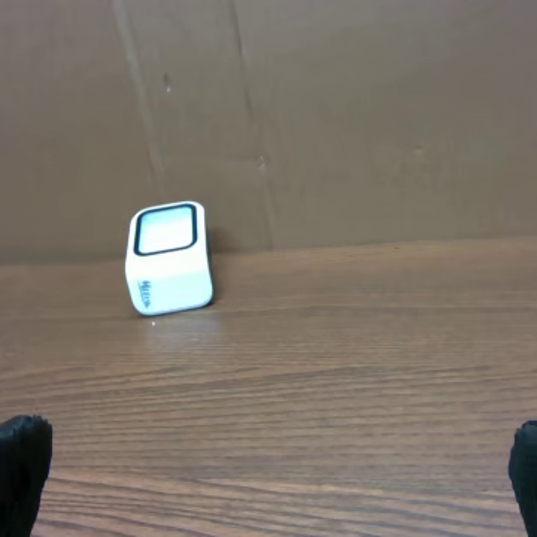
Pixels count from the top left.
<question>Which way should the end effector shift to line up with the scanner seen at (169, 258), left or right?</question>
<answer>left</answer>
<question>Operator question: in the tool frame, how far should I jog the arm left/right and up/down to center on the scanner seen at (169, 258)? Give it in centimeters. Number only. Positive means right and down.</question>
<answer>[-12.1, 13.1]</answer>
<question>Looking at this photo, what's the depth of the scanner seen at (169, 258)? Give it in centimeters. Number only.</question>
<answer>50.6</answer>
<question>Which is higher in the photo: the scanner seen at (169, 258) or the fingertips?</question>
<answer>the scanner seen at (169, 258)</answer>
